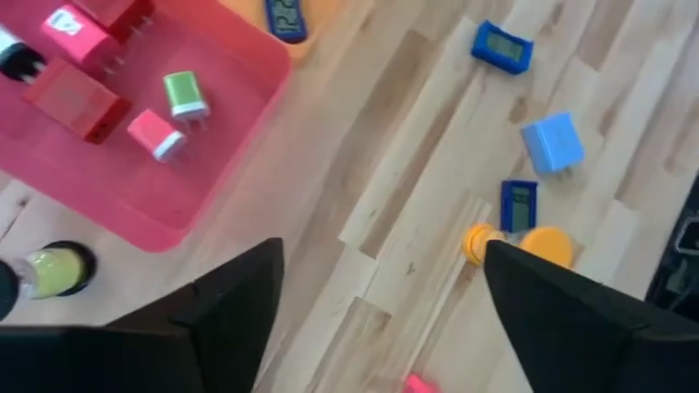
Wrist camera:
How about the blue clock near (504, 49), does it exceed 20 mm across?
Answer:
yes
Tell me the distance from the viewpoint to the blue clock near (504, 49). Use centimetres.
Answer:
About 37.8 cm.
